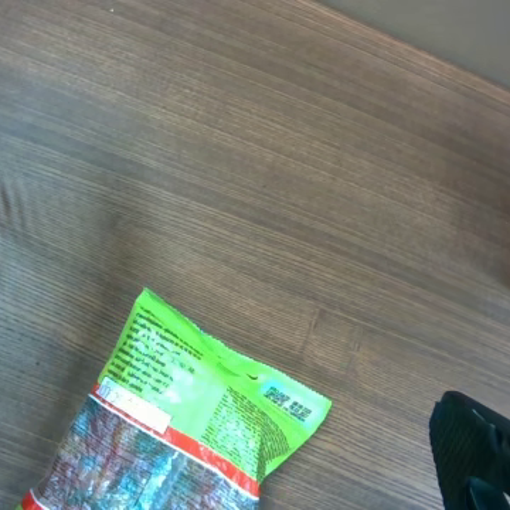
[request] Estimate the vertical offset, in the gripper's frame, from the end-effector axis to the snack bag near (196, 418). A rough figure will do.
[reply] Down by 13 centimeters.
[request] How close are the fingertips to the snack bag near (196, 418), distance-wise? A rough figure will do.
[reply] 19 centimeters.
